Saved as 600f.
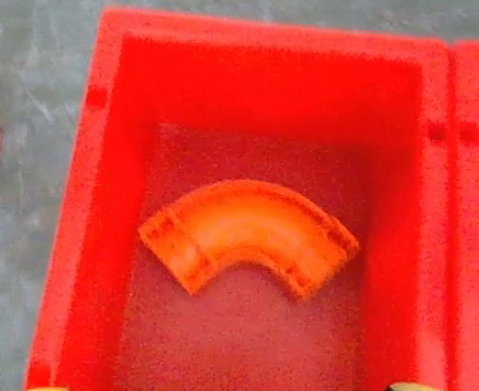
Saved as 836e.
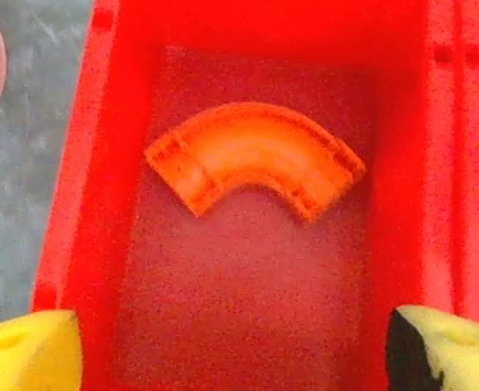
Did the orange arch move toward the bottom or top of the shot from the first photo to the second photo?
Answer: Top.
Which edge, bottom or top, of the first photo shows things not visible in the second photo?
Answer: Top.
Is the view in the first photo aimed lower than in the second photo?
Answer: No.
